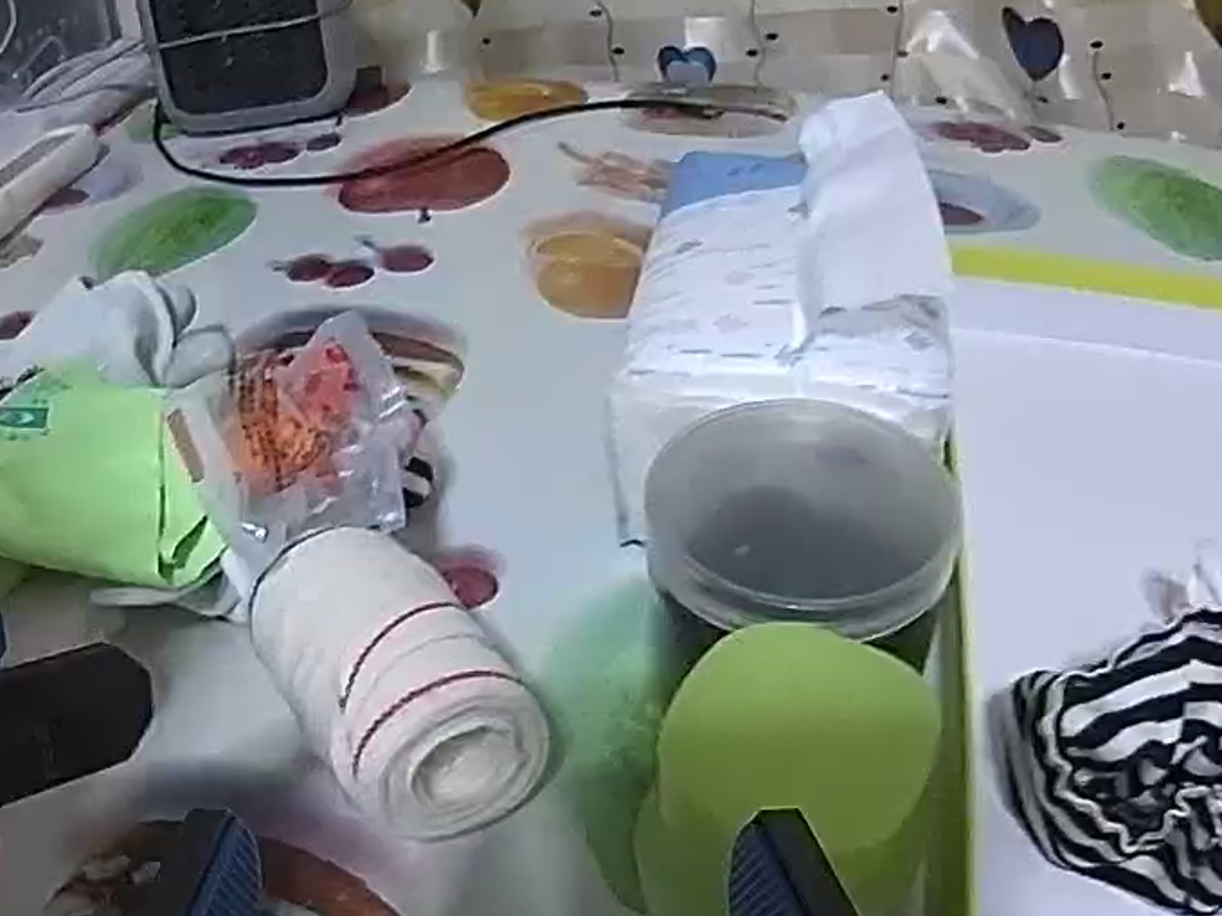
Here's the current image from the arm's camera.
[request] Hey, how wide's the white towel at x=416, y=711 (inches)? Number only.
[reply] 1.7
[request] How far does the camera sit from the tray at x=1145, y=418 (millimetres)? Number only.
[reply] 321
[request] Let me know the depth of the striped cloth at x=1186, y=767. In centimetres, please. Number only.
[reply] 19.2
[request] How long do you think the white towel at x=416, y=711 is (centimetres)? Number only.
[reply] 7.7
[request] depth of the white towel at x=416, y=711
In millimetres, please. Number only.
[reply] 214
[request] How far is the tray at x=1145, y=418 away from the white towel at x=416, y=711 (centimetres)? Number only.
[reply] 26.9
